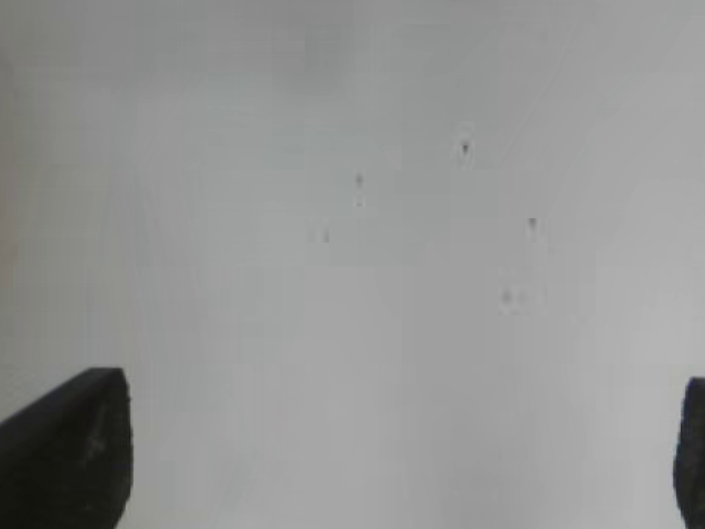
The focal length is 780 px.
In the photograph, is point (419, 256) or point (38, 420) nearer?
point (38, 420)

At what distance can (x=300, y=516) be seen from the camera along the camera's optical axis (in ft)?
1.191

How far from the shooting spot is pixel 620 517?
0.348 m

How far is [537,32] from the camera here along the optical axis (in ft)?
1.025

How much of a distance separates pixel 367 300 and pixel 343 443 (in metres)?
0.066

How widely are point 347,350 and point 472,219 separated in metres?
0.080

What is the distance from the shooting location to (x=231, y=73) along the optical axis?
329mm

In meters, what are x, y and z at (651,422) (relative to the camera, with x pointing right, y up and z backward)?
(0.131, -0.069, -0.339)

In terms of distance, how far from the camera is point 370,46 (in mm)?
320

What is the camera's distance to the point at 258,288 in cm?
34.5

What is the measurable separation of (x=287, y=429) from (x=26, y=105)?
0.589 feet

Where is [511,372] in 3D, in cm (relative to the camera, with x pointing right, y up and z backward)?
(7.0, -4.7, -34.1)

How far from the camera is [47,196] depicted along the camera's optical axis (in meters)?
0.347

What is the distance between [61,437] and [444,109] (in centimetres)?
24.8

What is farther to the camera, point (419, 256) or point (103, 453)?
point (419, 256)

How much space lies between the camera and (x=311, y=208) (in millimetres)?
336

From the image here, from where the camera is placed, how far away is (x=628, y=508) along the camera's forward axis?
34.7 cm

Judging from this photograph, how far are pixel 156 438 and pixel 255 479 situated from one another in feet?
0.157

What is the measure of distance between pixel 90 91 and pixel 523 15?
18.5 centimetres

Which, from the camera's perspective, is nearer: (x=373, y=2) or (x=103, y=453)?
(x=103, y=453)

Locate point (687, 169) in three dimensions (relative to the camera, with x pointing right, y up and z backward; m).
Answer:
(0.140, 0.040, -0.317)
